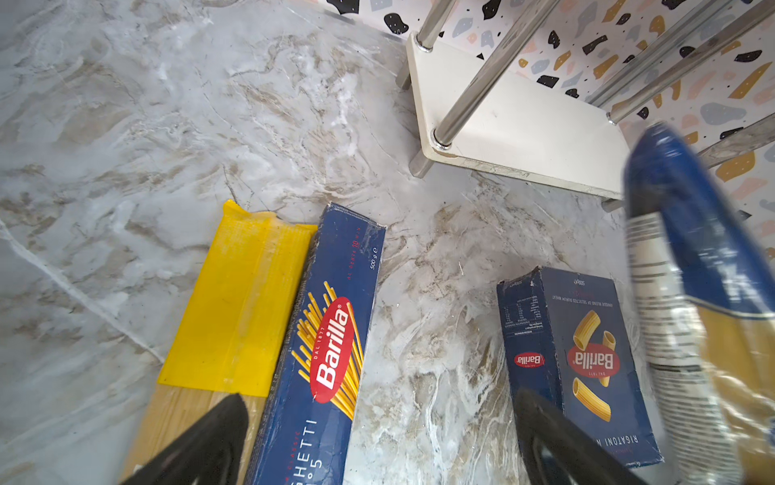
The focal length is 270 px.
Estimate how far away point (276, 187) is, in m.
0.305
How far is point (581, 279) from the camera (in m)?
0.344
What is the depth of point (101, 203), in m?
0.238
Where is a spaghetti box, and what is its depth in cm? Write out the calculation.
Position in the image: (331, 348)
Edges: (284, 342), (363, 364)
Size in pixels = √((363 − 284)² + (364 − 342)²) = 82 px
Actual size ≈ 7.1 cm
Depth = focal length × actual size ÷ size in pixels = 270 × 7.1 ÷ 82 = 23.4 cm
